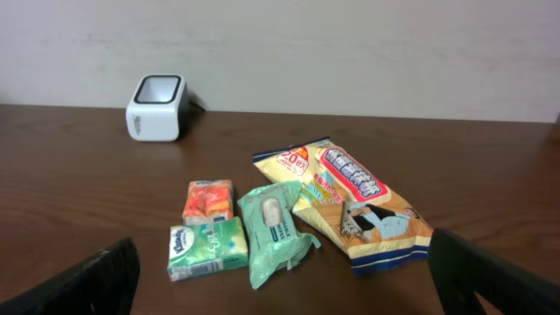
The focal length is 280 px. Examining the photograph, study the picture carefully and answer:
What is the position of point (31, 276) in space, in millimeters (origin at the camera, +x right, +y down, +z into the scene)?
(-238, 116, 271)

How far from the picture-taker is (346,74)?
22.20 inches

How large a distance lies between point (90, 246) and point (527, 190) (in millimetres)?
563

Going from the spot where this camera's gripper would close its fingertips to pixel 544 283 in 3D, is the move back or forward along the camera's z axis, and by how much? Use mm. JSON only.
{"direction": "back", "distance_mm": 35}

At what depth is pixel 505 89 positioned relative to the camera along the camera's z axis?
22.07 inches

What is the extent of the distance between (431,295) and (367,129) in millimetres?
349

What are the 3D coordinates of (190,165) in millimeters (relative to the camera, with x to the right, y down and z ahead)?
(-135, 15, 439)

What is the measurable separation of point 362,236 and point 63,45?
2.188ft

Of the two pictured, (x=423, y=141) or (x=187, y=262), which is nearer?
(x=187, y=262)

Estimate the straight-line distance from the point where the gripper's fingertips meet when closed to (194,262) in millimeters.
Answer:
190

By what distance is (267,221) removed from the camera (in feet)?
0.949

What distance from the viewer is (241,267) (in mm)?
284

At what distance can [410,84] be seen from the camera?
1.857 feet

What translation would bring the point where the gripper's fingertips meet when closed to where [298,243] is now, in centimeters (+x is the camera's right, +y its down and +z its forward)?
(2.0, 4.7, 17.0)

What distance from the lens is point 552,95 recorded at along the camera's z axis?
562 millimetres

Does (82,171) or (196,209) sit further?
(82,171)

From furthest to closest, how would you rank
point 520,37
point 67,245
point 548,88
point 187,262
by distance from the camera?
point 548,88
point 520,37
point 67,245
point 187,262

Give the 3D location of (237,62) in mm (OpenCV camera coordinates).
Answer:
(-79, -186, 564)

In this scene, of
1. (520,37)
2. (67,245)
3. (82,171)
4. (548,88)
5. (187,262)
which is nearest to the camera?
(187,262)

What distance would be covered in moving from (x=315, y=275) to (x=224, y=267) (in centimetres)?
8.8

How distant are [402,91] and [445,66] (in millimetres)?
89

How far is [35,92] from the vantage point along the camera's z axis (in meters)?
0.623

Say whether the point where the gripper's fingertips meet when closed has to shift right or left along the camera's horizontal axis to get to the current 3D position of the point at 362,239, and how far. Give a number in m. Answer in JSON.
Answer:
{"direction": "right", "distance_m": 0.072}

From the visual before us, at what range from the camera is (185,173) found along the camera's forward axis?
420 millimetres

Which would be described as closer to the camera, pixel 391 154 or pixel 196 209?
pixel 196 209

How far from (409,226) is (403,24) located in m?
0.413

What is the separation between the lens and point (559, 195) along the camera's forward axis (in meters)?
0.385
